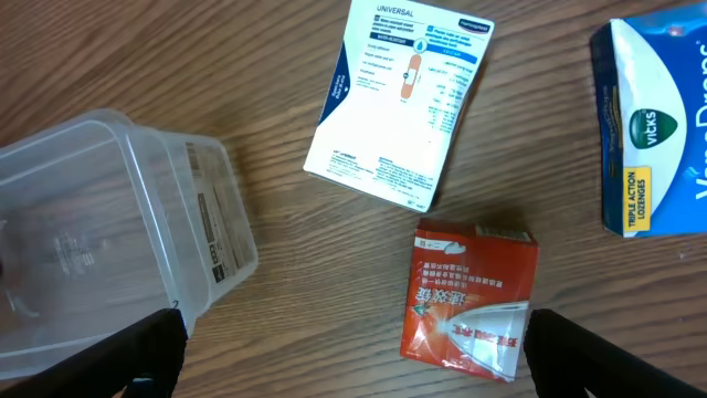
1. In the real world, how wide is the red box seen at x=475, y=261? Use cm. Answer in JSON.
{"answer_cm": 6.9}
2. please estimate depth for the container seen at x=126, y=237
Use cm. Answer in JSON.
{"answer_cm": 31.9}
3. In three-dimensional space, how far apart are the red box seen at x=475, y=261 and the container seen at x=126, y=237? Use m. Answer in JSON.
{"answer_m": 0.295}
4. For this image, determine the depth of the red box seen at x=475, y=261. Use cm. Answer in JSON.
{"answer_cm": 21.1}
